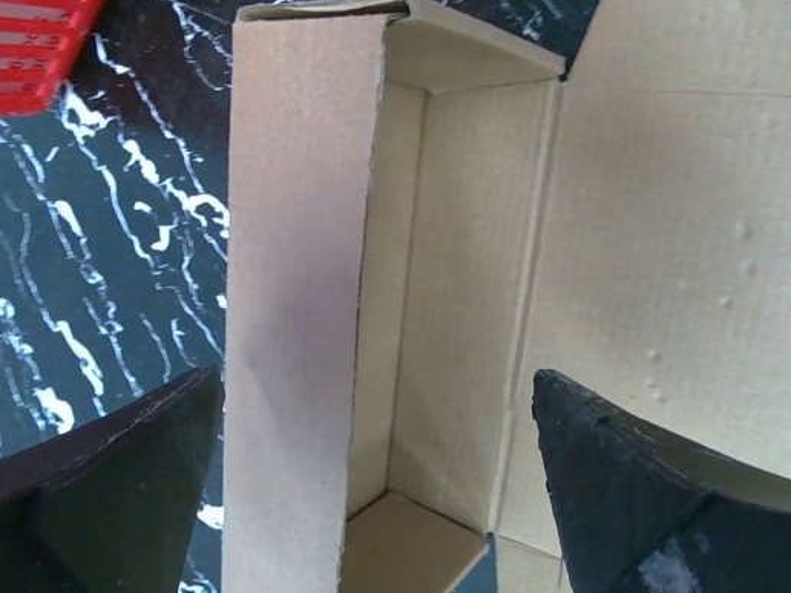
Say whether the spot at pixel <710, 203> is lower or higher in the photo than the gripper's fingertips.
Higher

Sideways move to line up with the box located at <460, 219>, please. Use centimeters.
Right 3 centimeters

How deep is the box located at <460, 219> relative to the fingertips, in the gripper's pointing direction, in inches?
Approximately 3 inches

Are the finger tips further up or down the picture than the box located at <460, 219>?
Down

